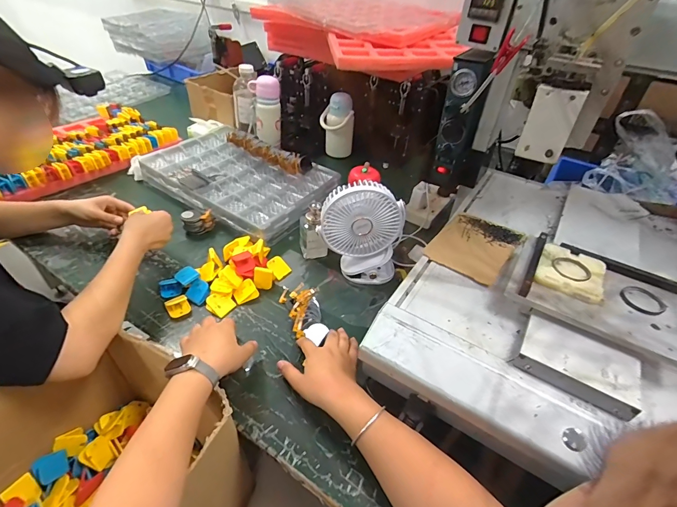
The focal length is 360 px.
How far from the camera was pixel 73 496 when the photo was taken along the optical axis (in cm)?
53.3

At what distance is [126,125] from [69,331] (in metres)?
0.843

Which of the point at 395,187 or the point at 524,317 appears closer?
the point at 524,317

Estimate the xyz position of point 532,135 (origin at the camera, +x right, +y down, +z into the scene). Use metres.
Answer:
(0.253, -0.154, 0.464)

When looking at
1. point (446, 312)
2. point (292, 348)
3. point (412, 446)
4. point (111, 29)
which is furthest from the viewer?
point (111, 29)

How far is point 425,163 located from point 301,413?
0.543 m

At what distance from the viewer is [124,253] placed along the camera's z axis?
0.573 meters

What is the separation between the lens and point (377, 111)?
1.108 metres

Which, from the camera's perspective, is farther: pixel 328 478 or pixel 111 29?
pixel 111 29

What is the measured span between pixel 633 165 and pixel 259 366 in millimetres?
923

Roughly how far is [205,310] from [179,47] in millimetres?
1440

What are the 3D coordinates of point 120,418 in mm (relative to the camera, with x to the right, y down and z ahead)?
(-372, 282, 607)

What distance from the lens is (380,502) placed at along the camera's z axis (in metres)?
0.428

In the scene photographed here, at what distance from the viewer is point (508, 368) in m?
0.412

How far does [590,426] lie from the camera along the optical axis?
14.47 inches

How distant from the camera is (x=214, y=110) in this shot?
116.1cm

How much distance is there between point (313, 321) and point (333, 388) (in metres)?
0.156

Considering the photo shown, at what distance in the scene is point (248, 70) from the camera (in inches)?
40.88

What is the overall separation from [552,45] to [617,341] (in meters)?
0.386

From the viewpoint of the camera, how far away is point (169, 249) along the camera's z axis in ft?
2.557

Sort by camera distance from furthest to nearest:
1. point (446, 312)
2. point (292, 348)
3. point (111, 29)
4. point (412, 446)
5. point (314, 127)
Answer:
1. point (111, 29)
2. point (314, 127)
3. point (292, 348)
4. point (446, 312)
5. point (412, 446)

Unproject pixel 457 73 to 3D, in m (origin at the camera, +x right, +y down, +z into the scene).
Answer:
(0.206, -0.314, 0.620)

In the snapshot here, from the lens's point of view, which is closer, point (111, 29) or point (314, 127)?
point (314, 127)
